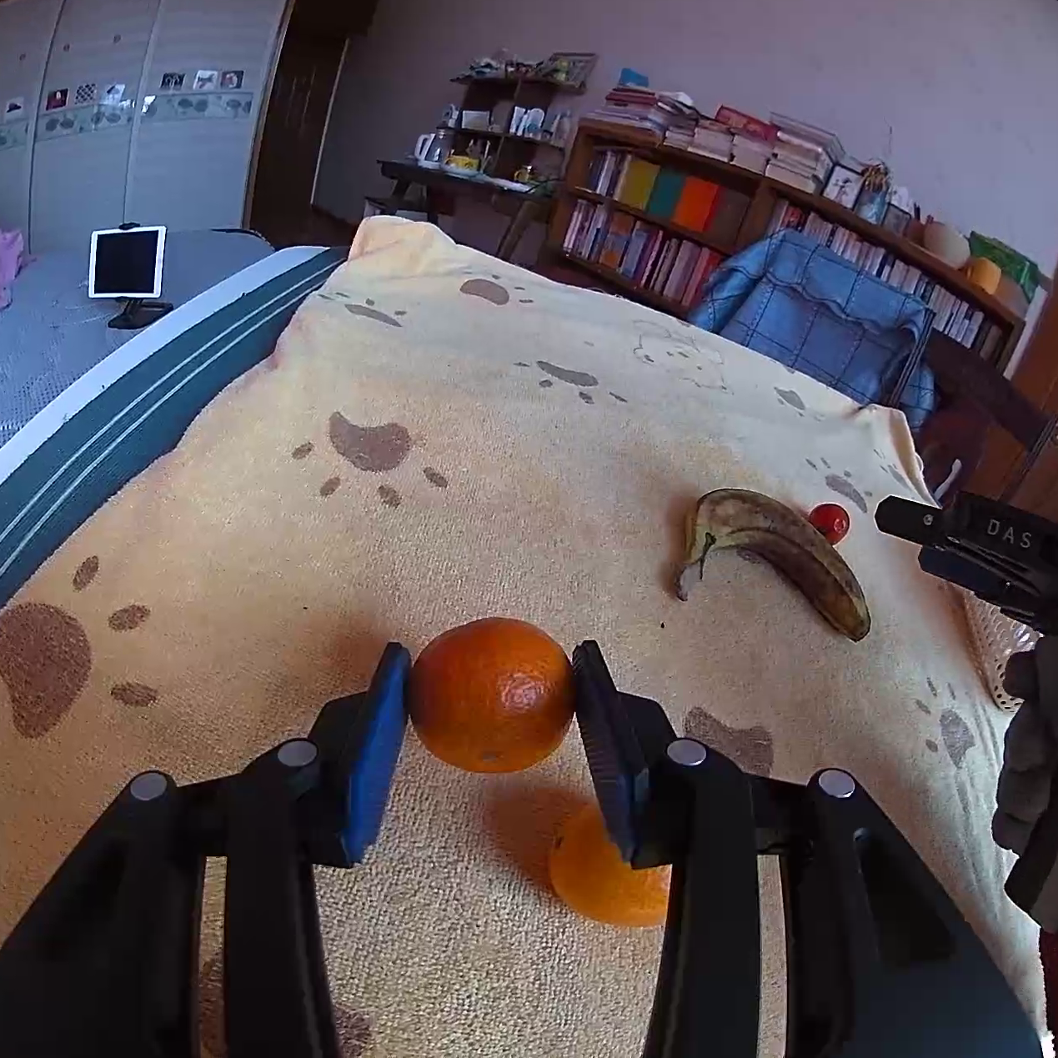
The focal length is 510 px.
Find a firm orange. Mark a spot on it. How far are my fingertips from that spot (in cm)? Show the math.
Where the fingertips would meet: at (491, 658), depth ≈ 13.1 cm
Firm orange: at (493, 694), depth ≈ 10.0 cm
Forward = object depth - fingertip depth = 10.0 - 13.1 = -3.1 cm
Right of the fingertips ≈ 0.0 cm
Down from the fingertips ≈ -0.1 cm
Total distance = √(forward² + right² + down²) = √((-3.1)² + 0.0² + (-0.1)²) = 3.1 cm
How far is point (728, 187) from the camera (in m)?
1.229
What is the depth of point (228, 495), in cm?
17.9
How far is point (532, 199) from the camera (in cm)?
165.3
